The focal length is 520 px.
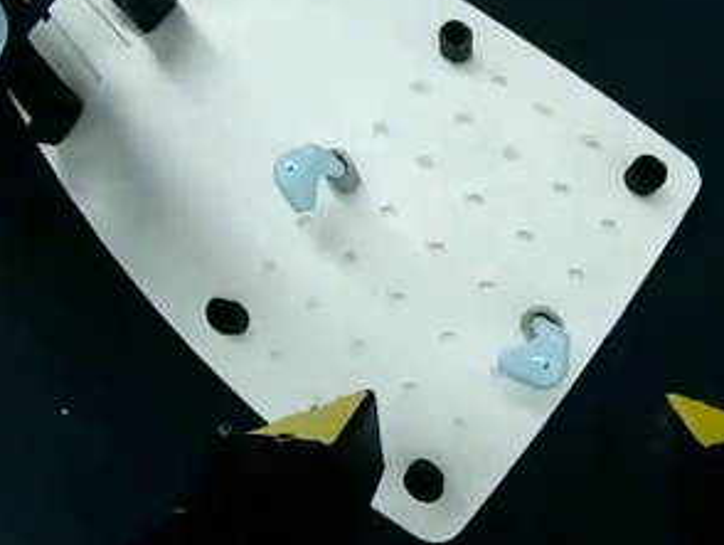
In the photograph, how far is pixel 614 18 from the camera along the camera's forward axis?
0.17 m

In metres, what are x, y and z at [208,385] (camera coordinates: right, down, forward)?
(-0.057, 0.041, 0.181)

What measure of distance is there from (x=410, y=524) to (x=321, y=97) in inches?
5.75

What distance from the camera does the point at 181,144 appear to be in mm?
186

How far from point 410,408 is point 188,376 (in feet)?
0.27

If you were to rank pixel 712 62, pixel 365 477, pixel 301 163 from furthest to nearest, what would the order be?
pixel 712 62
pixel 301 163
pixel 365 477

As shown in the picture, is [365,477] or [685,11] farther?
[685,11]

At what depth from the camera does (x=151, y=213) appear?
0.607ft

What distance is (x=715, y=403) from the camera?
0.477 ft

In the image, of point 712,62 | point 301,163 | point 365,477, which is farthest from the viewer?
point 712,62

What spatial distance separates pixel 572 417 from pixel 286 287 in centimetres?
10.2

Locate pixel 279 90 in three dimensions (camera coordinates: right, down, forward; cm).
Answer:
(-3.3, -6.4, 18.1)

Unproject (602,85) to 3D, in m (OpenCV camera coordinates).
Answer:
(0.086, -0.069, 0.167)

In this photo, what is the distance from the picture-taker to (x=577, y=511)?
151mm

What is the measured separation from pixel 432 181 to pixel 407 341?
5.2cm

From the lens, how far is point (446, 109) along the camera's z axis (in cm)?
16.8

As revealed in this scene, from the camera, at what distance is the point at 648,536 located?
144 millimetres

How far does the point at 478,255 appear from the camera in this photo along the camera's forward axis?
0.525 ft

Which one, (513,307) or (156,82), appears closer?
(513,307)

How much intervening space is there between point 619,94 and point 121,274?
204mm

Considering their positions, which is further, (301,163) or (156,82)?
(156,82)

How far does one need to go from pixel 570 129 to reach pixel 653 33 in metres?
0.06

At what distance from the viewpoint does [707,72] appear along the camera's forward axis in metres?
0.16
